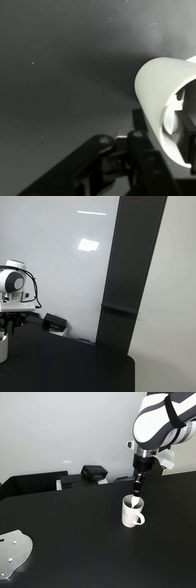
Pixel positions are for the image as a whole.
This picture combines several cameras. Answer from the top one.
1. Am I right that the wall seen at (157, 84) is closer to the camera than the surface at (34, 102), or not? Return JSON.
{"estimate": true}
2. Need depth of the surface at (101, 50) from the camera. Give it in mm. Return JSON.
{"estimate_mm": 283}
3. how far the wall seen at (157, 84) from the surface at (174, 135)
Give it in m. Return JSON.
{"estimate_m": 0.059}
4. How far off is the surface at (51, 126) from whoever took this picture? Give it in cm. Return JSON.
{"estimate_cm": 30.9}
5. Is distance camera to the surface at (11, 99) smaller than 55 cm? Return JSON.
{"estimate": true}
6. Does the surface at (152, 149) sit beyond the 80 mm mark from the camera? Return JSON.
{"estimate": true}
